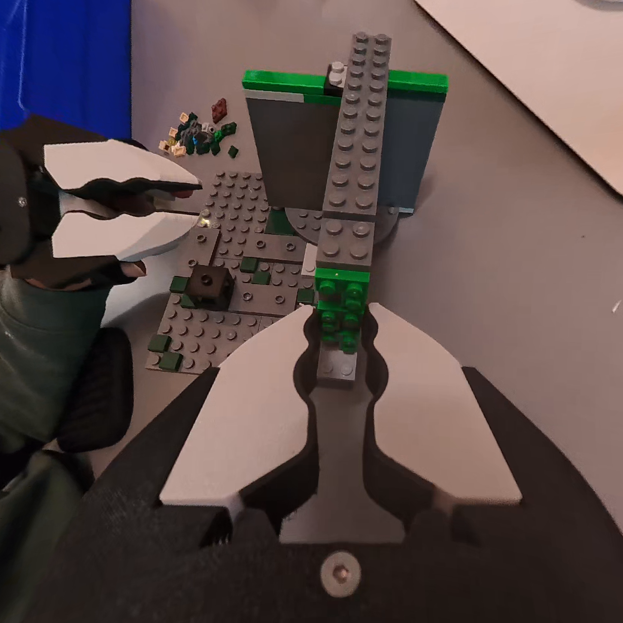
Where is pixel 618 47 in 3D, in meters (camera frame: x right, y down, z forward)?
(0.132, -0.112, 0.143)

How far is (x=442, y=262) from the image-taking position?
18.2cm

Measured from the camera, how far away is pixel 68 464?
409 mm

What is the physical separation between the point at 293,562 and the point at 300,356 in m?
0.055

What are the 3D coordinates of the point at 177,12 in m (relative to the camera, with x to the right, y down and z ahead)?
(-0.140, -0.321, 0.410)

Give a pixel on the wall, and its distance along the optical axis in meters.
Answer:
[341, 311], 0.117 meters

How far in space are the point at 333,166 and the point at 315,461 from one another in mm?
88

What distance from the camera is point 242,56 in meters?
0.324

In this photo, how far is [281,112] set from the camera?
0.501 feet

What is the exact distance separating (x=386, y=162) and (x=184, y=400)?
14.0 cm

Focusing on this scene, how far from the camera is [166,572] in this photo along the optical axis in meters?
0.049

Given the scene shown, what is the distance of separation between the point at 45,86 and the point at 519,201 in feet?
1.457

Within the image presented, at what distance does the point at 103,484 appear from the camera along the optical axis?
6.7 centimetres

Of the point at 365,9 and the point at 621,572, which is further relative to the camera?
the point at 365,9

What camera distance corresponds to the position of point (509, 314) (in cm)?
15.7

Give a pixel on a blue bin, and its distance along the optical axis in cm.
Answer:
[53,31], 39.6 cm

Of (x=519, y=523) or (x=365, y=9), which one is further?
(x=365, y=9)

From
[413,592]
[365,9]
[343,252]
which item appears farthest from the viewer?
[365,9]

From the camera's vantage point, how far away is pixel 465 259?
17.4cm
